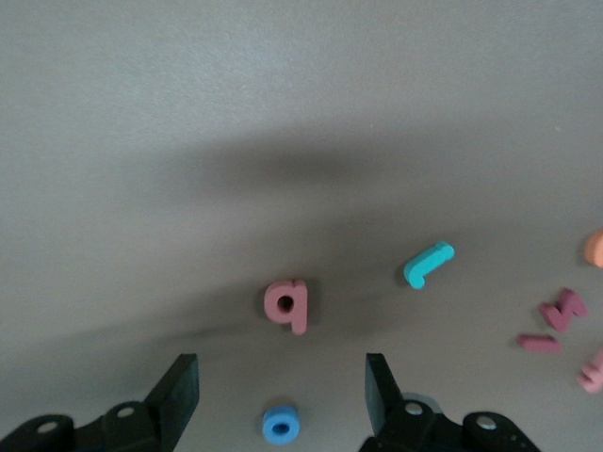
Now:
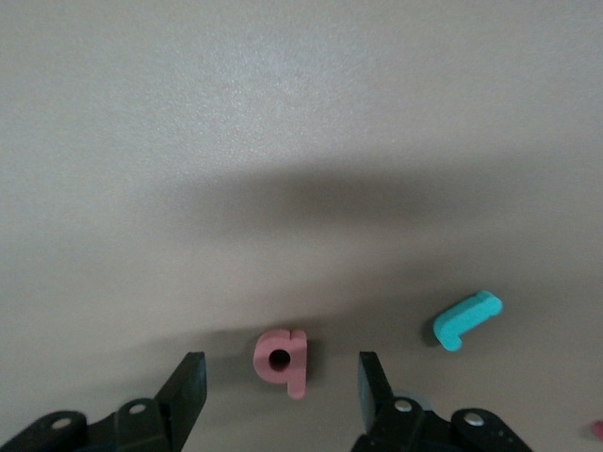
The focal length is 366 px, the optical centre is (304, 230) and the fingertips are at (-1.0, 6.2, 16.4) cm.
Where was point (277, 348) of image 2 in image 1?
[283, 295]
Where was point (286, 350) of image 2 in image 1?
[290, 296]
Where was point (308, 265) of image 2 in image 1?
[300, 222]
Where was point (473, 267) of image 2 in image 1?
[432, 222]
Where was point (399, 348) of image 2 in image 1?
[378, 289]
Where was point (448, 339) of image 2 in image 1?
[414, 280]
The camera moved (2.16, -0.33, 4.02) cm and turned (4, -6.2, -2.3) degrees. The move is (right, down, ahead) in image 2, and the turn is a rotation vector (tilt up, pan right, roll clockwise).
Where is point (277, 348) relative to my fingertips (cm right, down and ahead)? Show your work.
Same point in image 1: (283, 295)
Lens distortion: small
Without the rotation = (283, 295) rotated by (-4, 6.2, 2.3) degrees = (319, 322)
Parallax in x = 319 - 277 = 42 px
Pixels from centre = 319 - 304 = 15 px
Depth = (focal length * move right - pixels from centre * move ahead) / parallax = (366 * 2.16 - 15 * 4.02) / 42 = (790.56 - 60.3) / 42 = 730.26 / 42 = 17.4 cm
Right of the camera = (x - centre x) * depth / focal length = (277 - 304) * 17.4 / 366 = -1.3 cm
Down from the camera = (y - centre y) * depth / focal length = (348 - 230) * 17.4 / 366 = 5.6 cm
From the fingertips = (right, down, depth) - fingertips = (-1.3, 5.6, 17.4) - (-1.0, 6.2, 16.4) = (-0.3, -0.6, 1.0) cm
Would the fingertips close on that exact spot? maybe
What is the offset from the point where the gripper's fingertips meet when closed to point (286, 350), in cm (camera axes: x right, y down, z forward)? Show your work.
Same point in image 1: (290, 296)
Lens distortion: small
Without the rotation = (290, 296) rotated by (-4, 6.2, 2.3) degrees = (327, 323)
Parallax in x = 327 - 286 = 41 px
Pixels from centre = 327 - 304 = 23 px
Depth = (focal length * move right - pixels from centre * move ahead) / parallax = (366 * 2.16 - 23 * 4.02) / 41 = (790.56 - 92.46) / 41 = 698.1 / 41 = 17.0 cm
Right of the camera = (x - centre x) * depth / focal length = (286 - 304) * 17.0 / 366 = -0.8 cm
Down from the camera = (y - centre y) * depth / focal length = (350 - 230) * 17.0 / 366 = 5.6 cm
From the fingertips = (right, down, depth) - fingertips = (-0.8, 5.6, 17.0) - (-1.0, 6.2, 16.4) = (0.2, -0.6, 0.6) cm
Would the fingertips close on that exact spot? maybe
